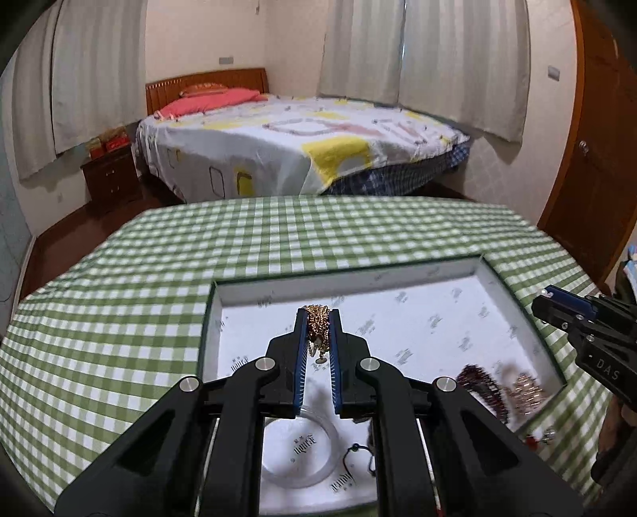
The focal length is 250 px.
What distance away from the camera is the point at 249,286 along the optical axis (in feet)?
0.775

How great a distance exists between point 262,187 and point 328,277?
0.420 metres

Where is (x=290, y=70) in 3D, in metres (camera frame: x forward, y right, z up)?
(1.966, -0.286, 1.896)

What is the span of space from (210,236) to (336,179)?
302mm

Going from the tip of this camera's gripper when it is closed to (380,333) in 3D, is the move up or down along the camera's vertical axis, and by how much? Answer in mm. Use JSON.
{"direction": "down", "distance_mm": 39}

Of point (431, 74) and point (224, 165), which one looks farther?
point (431, 74)

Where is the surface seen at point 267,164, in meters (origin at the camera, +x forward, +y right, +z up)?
(0.541, -0.119, 0.218)

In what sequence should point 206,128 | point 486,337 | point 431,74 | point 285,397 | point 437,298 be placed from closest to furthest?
point 285,397, point 486,337, point 437,298, point 206,128, point 431,74

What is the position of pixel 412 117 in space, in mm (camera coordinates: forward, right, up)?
(1260, 581, 864)

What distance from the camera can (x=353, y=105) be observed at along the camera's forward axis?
148.6cm

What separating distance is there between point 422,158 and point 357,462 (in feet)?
3.210

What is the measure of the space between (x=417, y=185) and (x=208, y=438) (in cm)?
110.1

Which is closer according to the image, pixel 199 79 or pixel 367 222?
pixel 367 222

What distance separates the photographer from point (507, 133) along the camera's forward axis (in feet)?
3.392

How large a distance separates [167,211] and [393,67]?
1.743m

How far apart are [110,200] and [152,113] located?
841 millimetres

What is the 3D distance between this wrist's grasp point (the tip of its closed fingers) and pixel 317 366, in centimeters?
9.0

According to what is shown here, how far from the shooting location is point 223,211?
17.18 inches

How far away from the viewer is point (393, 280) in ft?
0.870

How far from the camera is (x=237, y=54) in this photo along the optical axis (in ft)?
5.996

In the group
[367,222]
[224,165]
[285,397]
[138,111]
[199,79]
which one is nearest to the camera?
[285,397]

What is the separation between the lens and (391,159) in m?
0.693

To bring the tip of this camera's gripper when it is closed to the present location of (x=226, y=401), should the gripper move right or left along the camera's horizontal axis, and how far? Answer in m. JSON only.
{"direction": "left", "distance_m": 0.025}

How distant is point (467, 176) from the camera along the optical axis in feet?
4.705

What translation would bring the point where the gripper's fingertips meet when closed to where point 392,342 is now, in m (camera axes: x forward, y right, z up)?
(0.086, 0.071, -0.046)

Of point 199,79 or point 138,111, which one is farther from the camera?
point 199,79

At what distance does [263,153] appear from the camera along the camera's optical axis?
1.766 ft
